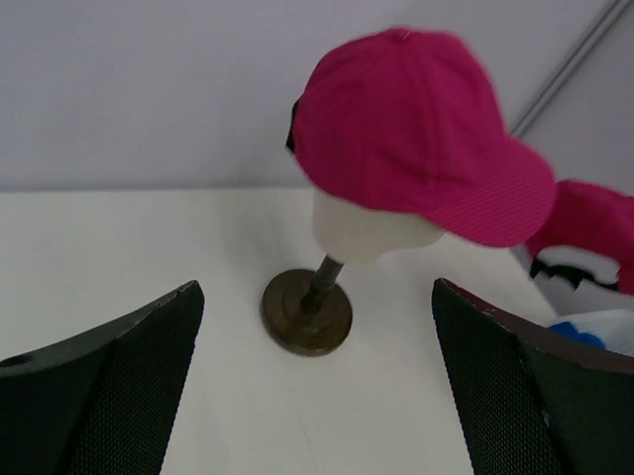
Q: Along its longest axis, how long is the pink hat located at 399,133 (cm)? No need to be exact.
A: 24 cm
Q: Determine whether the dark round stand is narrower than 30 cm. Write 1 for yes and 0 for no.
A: 1
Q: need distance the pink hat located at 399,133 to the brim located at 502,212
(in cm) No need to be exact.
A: 12 cm
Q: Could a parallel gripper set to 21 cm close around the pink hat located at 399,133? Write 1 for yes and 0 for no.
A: 1
